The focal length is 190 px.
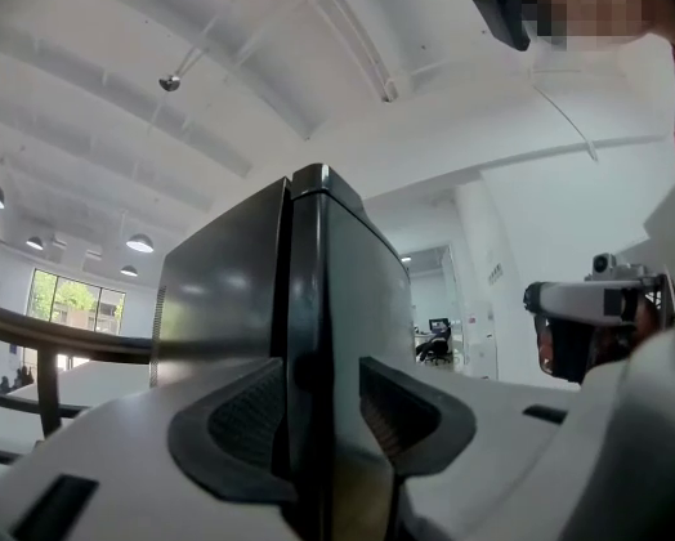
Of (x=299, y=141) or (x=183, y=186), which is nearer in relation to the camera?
(x=299, y=141)

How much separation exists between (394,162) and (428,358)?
5348 millimetres

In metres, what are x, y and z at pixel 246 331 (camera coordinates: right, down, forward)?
(-0.070, 0.048, 0.138)

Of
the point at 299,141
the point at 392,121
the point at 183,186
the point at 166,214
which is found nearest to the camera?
the point at 392,121

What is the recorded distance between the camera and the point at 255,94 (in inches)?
68.25

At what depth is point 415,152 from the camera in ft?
5.105

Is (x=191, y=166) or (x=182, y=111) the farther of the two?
(x=191, y=166)

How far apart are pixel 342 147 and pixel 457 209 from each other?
2.411 m

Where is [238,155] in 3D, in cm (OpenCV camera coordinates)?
(-175.2, -208.3, 292.7)

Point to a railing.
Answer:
(30, 327)

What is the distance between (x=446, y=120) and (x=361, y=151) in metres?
0.917

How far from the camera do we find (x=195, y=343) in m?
0.180

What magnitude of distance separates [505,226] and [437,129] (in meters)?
1.089

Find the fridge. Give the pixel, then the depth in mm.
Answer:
(223, 302), 164 mm

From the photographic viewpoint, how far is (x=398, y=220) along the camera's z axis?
377.5 cm

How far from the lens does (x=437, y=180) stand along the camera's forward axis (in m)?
1.460

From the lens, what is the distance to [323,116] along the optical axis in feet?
7.556

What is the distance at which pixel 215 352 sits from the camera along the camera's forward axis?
0.506ft

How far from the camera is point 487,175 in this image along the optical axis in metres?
1.262
